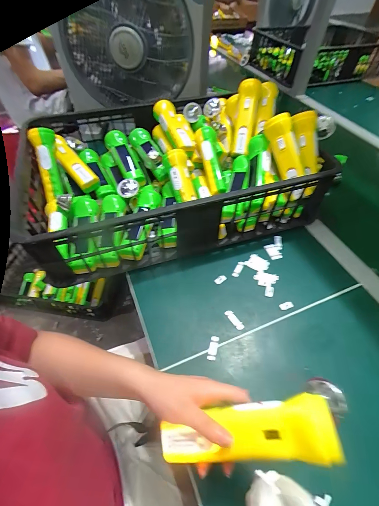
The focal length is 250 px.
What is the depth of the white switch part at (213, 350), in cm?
39.7
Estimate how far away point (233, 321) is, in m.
0.424
